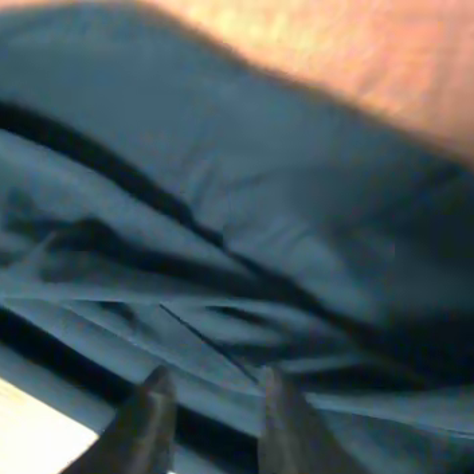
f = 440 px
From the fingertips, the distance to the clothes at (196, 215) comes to 0.10 m.
